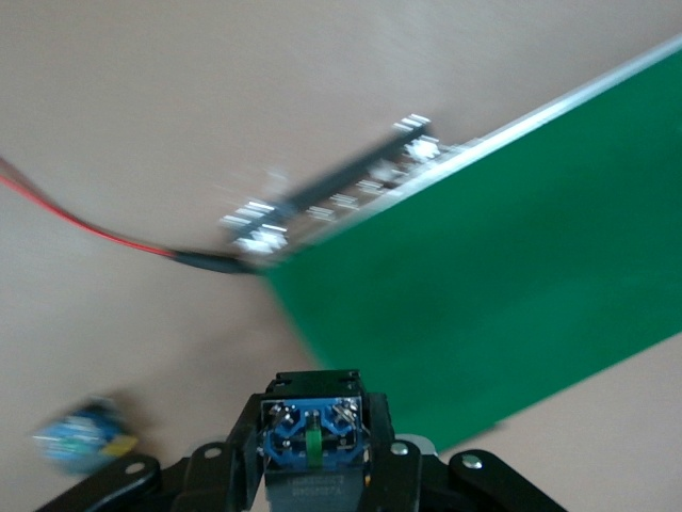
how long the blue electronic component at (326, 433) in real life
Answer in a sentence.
I'd put the blue electronic component at (326, 433) at 0.034 meters.
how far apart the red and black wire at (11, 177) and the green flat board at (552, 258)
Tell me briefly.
0.328 meters
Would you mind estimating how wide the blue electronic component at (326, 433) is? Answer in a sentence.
I'd estimate 0.022 meters.
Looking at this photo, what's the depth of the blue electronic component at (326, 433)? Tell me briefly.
0.133 meters or so.
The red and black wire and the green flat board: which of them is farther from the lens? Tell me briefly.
The red and black wire.
